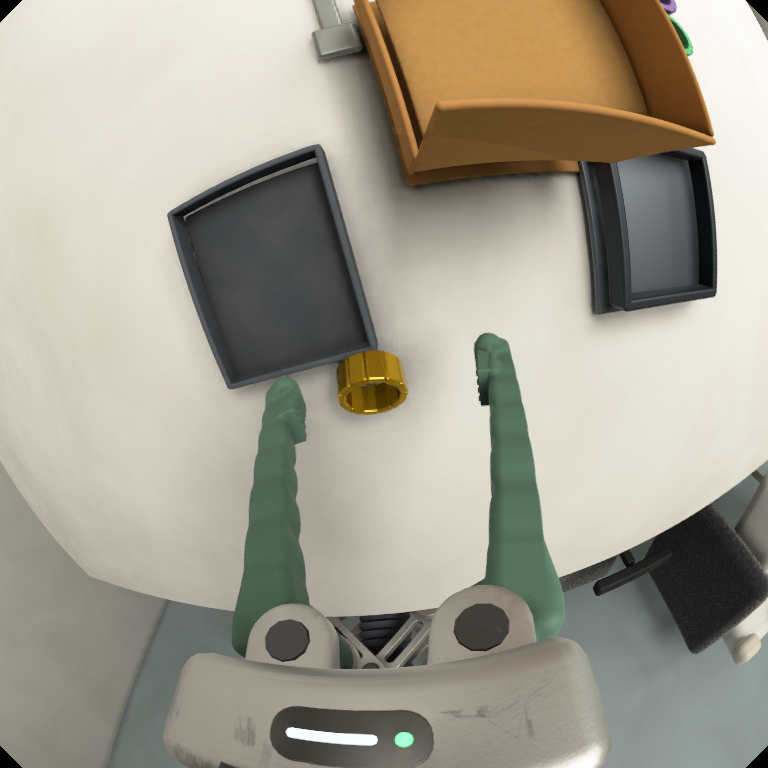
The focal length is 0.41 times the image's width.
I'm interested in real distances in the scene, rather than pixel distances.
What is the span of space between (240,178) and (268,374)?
0.145 metres

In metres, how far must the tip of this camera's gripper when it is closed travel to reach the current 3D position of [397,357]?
0.055

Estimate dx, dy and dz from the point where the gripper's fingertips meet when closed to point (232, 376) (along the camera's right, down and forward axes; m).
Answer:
(-0.124, -0.001, 0.063)

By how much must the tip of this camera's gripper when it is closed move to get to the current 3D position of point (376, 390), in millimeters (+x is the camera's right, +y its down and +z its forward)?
(-7, 10, 77)

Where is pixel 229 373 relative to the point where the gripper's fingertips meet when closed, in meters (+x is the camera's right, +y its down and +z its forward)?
(-0.125, -0.003, 0.059)

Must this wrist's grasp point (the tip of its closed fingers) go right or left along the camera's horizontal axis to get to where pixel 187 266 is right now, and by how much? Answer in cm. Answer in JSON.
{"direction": "left", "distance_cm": 14.7}

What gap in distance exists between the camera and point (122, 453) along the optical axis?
300 mm

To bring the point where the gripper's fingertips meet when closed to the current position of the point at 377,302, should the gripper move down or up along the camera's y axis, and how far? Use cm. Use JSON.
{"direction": "up", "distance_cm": 5.5}

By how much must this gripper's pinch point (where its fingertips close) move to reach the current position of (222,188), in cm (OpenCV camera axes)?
(-11.3, -13.0, -0.3)

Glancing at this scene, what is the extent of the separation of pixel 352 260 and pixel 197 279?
123 millimetres

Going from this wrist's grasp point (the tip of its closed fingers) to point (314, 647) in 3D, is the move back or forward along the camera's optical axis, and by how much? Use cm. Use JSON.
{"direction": "back", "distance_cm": 13.2}

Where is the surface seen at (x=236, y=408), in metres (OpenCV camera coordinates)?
(-0.135, 0.022, 0.269)

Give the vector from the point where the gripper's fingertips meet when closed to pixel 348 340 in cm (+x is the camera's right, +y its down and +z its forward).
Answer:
(-2.8, -2.7, 6.2)

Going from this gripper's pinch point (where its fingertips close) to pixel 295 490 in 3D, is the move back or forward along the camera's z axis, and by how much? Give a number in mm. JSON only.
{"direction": "back", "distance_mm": 67}

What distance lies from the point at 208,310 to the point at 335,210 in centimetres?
12.4

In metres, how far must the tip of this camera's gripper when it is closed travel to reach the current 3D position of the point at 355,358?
0.048

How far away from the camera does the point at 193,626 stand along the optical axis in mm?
1113

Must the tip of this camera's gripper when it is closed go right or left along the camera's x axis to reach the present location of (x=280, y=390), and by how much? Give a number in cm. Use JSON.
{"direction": "left", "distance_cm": 5.5}

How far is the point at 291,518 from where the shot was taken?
86 millimetres

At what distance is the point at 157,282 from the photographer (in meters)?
0.218
